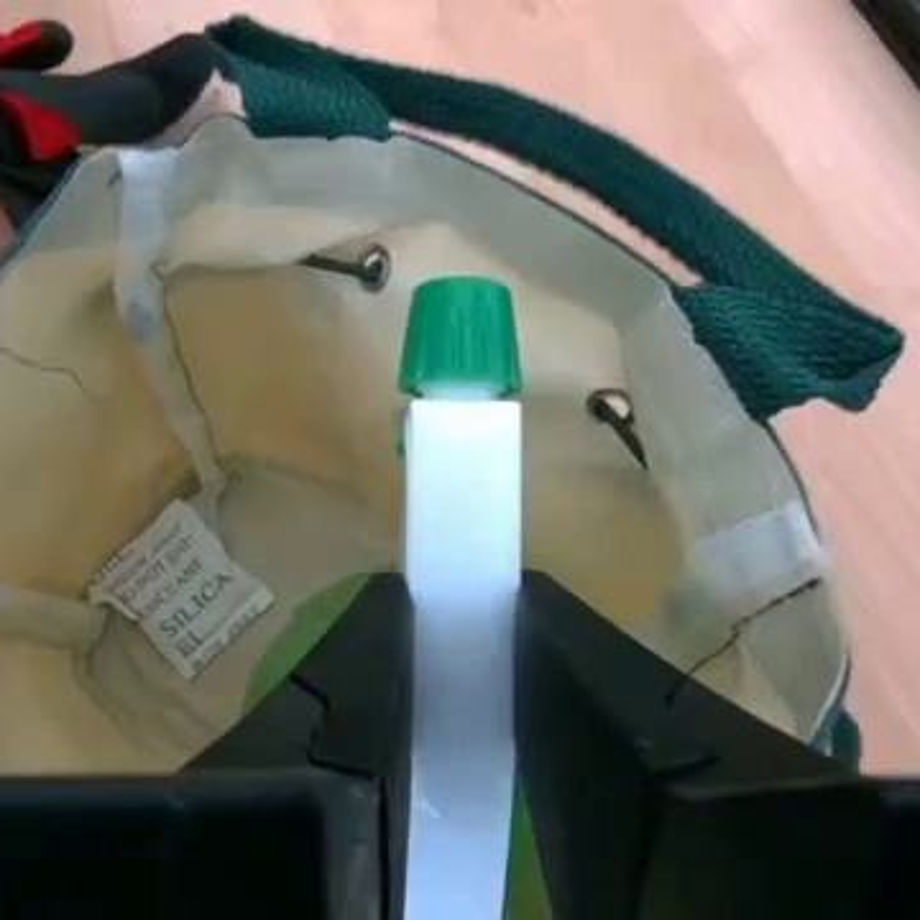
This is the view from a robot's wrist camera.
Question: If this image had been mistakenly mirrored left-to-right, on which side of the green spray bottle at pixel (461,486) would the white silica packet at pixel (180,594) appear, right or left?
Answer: right

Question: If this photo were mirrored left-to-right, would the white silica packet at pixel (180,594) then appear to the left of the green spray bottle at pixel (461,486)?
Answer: no

